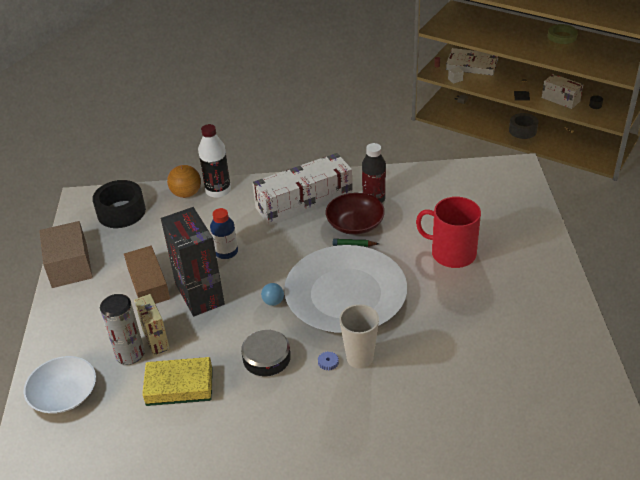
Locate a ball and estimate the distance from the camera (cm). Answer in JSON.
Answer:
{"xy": [272, 294], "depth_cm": 158.7}

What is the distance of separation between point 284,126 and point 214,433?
2.28 meters

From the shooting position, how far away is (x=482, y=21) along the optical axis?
10.873 feet

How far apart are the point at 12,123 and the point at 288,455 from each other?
9.007ft

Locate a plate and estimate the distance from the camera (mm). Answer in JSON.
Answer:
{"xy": [344, 285], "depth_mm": 1641}

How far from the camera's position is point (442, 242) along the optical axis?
1638 mm

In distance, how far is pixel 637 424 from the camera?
1.38 metres

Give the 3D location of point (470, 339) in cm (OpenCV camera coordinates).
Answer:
(26.9, 17.8, 153.2)

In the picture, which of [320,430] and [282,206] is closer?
[320,430]

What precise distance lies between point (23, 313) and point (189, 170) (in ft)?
4.16

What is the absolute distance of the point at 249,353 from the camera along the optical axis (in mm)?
1485

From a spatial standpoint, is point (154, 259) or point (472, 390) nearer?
point (472, 390)

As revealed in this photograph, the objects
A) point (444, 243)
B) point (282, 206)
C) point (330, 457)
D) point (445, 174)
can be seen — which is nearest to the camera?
point (330, 457)

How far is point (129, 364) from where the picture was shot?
152.0 centimetres

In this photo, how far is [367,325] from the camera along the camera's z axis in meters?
1.49

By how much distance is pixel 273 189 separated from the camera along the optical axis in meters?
1.76

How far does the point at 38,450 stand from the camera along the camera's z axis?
1.40 meters

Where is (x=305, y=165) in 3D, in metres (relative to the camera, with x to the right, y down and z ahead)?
(-0.031, -0.158, 1.816)

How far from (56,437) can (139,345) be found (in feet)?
0.68
